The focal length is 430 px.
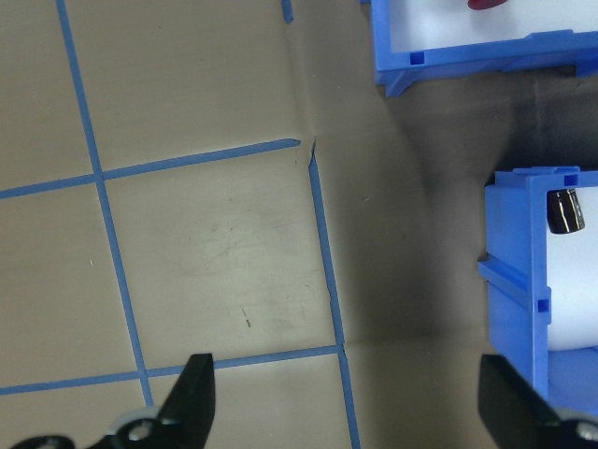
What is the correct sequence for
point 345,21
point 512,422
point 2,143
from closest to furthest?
point 512,422 < point 345,21 < point 2,143

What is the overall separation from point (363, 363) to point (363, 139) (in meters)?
0.249

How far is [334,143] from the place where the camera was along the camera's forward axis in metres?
0.458

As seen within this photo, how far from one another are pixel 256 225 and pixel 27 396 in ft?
1.190

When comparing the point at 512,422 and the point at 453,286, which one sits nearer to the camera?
the point at 512,422

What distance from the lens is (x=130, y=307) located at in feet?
1.651

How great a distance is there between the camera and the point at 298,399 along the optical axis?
1.651 ft

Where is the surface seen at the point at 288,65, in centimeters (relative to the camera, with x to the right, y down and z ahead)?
(-1.5, -16.6, 45.0)

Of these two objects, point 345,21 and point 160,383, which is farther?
point 160,383

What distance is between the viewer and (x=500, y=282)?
1.330 feet

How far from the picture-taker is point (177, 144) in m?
0.471

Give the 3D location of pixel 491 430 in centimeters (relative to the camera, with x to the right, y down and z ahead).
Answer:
(5.7, 6.2, 13.0)

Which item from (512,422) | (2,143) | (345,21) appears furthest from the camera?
(2,143)

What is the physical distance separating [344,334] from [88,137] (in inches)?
14.16

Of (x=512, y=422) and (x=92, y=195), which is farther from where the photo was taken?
(x=92, y=195)

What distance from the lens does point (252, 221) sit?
0.477 metres

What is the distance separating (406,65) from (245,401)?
0.405 m

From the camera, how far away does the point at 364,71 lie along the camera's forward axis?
0.445 metres

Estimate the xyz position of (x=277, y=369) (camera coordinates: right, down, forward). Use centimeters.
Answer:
(-2.9, 16.6, 50.0)

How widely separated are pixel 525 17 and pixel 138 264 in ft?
1.560

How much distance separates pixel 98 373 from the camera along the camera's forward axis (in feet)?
1.705

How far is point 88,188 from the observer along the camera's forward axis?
1.596 feet

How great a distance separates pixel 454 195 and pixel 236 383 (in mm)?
324
